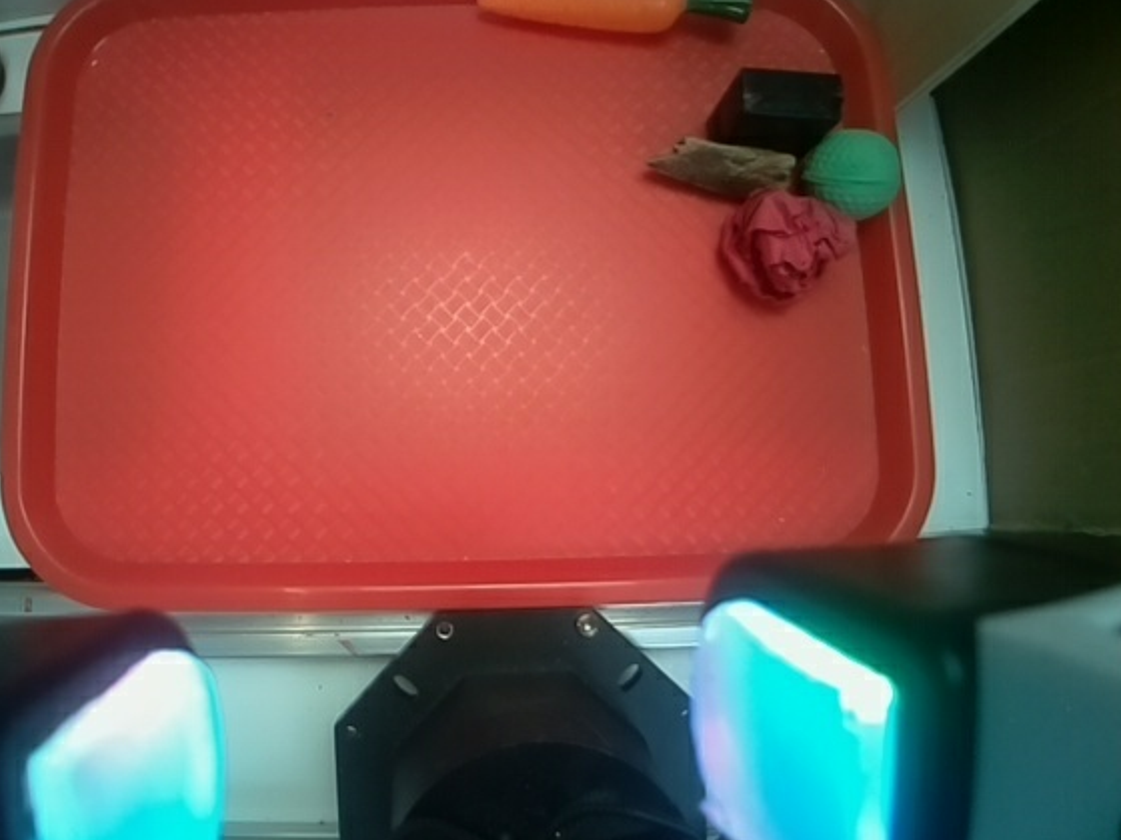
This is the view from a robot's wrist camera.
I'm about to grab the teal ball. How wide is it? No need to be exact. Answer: I'd say 0.04m.
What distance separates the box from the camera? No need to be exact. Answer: It's roughly 0.27m from the lens.
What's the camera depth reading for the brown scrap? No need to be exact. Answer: Looks like 0.29m.
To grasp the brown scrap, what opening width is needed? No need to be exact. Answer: It's about 0.02m across.
